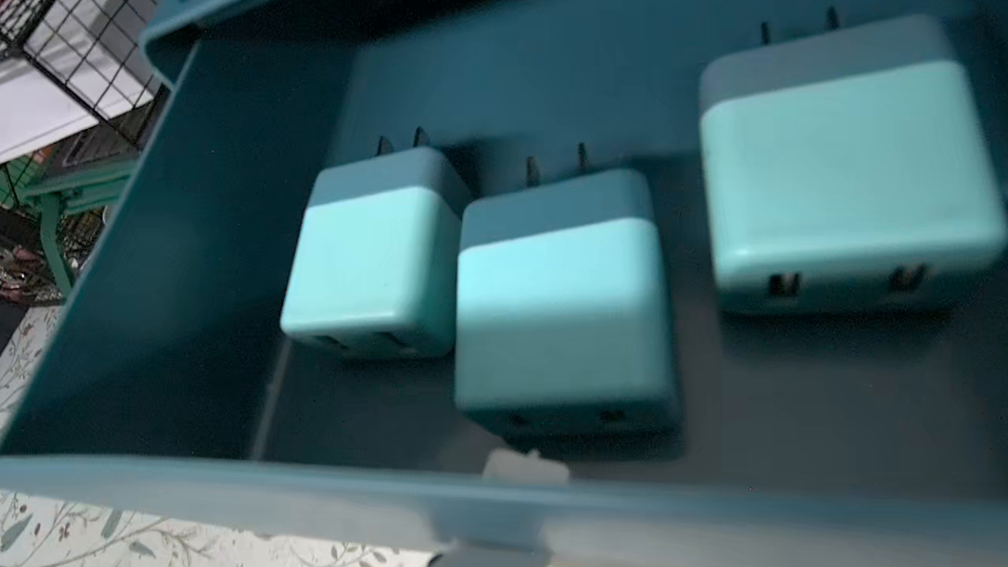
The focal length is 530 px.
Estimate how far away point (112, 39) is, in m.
0.27
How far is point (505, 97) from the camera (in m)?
0.15
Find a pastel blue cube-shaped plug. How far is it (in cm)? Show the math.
Location: (855, 206)
Edge pixels: (821, 35), (873, 309)
Size in the image = sqrt((873 - 821)^2 + (309 - 35)^2) = 279 px
Physical size ≈ 4.8 cm
Depth = focal length * physical size / size in the image = 530 * 4.8 / 279 = 9.1 cm
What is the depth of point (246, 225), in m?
0.15
